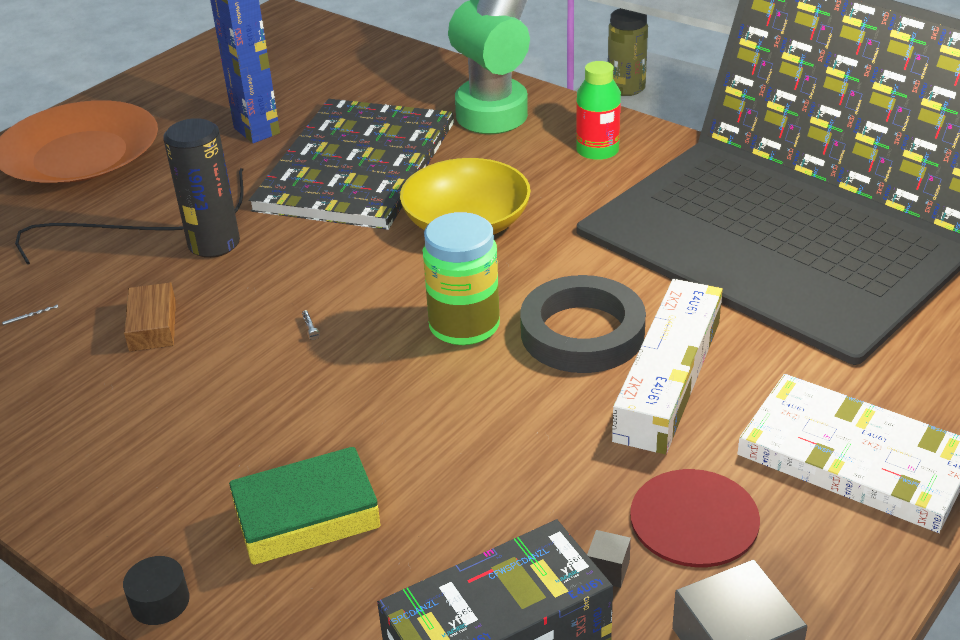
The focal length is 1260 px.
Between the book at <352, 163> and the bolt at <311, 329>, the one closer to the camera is the bolt.
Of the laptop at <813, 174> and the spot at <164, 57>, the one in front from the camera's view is the laptop at <813, 174>.
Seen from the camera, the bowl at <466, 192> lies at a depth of 1.33 m.
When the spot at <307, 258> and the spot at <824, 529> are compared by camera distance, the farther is the spot at <307, 258>.
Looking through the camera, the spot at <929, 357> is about 1.10 m away.
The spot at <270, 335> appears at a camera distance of 1.17 m.
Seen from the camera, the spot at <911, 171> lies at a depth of 1.24 m.
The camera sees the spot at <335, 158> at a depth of 1.39 m.
